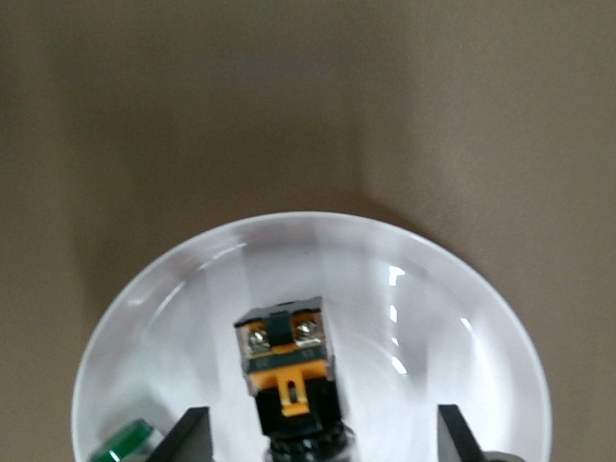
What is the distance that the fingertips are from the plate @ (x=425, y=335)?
Looks like 51 mm.

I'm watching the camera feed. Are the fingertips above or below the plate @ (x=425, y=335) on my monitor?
The fingertips appear below the plate @ (x=425, y=335) in the photo.

